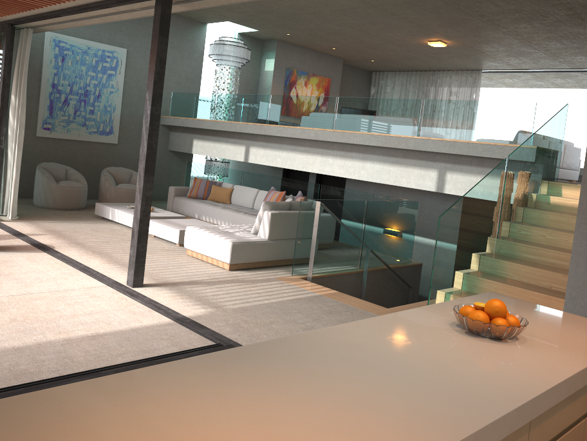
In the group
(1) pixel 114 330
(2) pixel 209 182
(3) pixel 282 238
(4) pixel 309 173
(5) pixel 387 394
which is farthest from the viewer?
(4) pixel 309 173

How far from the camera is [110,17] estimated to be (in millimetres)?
6972

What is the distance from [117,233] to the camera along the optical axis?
872 centimetres

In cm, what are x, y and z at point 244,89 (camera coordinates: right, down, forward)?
(-127, -338, 1450)

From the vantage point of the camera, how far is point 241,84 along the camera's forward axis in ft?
47.2

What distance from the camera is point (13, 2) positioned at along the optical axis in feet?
18.9

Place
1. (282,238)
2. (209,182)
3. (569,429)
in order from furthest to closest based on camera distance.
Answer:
(209,182)
(282,238)
(569,429)

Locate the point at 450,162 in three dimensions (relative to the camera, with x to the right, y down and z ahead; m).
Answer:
(2.26, -0.84, 8.14)

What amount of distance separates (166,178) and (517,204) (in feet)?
28.8

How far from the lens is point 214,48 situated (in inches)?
518

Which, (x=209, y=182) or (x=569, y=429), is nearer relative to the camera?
(x=569, y=429)

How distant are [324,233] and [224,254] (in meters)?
1.37

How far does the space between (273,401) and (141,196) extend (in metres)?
4.42

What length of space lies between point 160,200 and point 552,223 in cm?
912

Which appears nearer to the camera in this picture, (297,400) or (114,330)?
(297,400)

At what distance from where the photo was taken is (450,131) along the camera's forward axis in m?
8.03

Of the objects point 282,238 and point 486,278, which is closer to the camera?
point 486,278

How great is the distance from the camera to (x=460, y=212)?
18.7ft

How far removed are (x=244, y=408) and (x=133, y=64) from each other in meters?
11.8

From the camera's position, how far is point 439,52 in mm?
13579

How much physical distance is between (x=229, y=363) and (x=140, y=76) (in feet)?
38.0

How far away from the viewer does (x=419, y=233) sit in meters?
10.4

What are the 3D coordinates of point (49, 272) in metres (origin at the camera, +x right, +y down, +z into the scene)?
(-2.61, 0.55, 6.15)
